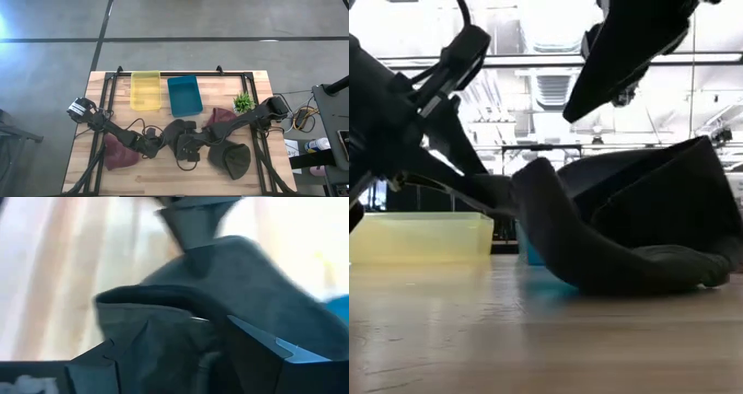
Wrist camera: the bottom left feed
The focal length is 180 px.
the hat at (174,328) sideways distance from gripper: left 10 millimetres
the hat at (174,328) along-axis distance ahead of gripper: 48 millimetres
Wrist camera up/down from the tool axis toward the hat at (174,328): down
